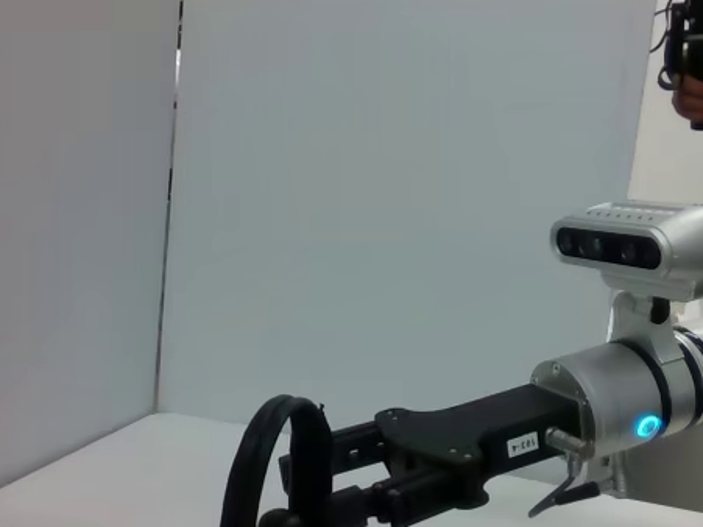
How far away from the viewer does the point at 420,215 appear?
0.828 m

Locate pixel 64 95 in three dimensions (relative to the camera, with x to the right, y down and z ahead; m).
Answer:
(-0.210, -0.123, 0.696)

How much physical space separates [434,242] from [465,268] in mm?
35

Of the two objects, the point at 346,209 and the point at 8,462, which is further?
the point at 346,209

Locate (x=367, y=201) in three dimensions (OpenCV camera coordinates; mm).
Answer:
(14, -54, 839)

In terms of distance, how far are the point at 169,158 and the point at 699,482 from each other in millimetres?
1613

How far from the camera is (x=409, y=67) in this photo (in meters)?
0.820

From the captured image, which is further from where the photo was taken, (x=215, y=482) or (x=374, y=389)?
(x=374, y=389)

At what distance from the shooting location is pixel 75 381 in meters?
0.758

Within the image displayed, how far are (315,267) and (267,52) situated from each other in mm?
195

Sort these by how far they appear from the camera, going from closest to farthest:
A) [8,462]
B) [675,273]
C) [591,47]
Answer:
[675,273] → [8,462] → [591,47]

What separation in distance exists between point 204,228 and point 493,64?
0.294 meters

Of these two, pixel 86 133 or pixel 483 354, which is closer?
pixel 86 133

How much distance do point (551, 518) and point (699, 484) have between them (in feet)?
4.947

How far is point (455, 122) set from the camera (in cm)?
81.4

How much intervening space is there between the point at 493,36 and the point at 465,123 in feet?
0.238

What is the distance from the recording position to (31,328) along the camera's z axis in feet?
2.264

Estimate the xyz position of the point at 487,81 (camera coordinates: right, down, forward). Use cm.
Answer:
(11.2, -15.0, 80.5)

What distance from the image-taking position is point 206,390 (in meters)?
0.893

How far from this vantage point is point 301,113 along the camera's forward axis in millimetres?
846

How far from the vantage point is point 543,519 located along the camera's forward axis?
28.17 inches

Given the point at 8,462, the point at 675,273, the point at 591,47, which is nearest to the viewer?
the point at 675,273

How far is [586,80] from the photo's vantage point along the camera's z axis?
0.785m
